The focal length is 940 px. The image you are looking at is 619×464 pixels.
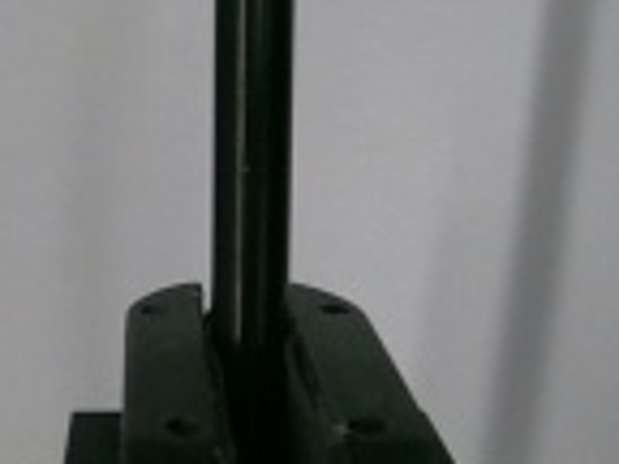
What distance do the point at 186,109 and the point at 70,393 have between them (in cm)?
6.3

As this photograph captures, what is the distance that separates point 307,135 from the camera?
184 millimetres

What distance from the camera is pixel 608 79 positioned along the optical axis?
0.172 meters

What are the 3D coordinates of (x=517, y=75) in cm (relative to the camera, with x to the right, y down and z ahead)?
(3.6, -2.7, 17.6)

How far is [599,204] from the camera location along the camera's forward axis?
0.547ft

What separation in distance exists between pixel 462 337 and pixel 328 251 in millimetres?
29

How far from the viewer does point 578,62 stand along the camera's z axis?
17.4cm

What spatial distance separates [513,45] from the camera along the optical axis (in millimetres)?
178

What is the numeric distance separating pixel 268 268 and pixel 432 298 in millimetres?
90

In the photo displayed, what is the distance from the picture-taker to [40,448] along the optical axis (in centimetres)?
18.1

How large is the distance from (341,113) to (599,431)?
2.86 inches

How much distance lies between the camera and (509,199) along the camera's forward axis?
0.171 metres

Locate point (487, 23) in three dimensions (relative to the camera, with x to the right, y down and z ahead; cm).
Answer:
(3.1, -3.7, 18.1)

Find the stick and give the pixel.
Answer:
(255, 118)

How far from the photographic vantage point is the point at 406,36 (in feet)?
0.604
